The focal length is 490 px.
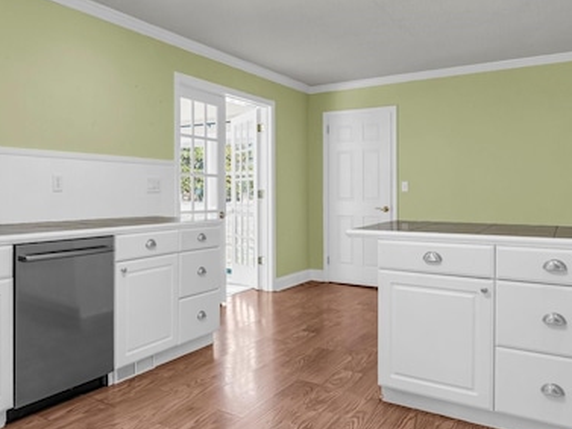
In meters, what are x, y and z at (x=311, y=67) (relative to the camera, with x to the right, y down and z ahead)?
(0.24, -1.49, 5.04)

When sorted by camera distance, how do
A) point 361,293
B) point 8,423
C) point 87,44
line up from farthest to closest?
point 361,293
point 87,44
point 8,423

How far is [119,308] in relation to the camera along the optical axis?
2.67 metres

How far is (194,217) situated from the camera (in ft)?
14.1

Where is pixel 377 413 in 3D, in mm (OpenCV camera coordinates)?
(435, 978, 2525)

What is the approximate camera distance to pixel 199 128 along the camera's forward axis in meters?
4.30

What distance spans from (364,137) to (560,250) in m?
3.61

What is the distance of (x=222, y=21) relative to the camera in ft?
11.9

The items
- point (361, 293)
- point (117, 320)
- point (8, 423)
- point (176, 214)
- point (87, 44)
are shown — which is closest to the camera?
point (8, 423)

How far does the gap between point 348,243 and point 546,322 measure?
3.58 m

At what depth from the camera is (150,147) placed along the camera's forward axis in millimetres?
3724

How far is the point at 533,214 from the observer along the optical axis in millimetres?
4921

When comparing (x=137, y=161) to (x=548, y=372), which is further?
(x=137, y=161)

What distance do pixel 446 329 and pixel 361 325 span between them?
172 cm

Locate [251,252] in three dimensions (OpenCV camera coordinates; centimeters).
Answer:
(-41, 42, 548)

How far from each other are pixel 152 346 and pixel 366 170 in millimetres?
3504

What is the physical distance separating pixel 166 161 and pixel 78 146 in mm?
828

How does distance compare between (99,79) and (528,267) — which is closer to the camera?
(528,267)

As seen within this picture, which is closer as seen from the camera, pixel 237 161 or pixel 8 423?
pixel 8 423

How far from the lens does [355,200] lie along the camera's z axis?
5.75m

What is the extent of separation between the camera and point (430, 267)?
8.07 ft

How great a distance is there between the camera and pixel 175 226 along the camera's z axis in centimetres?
307

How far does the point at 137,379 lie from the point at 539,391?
2.02 metres
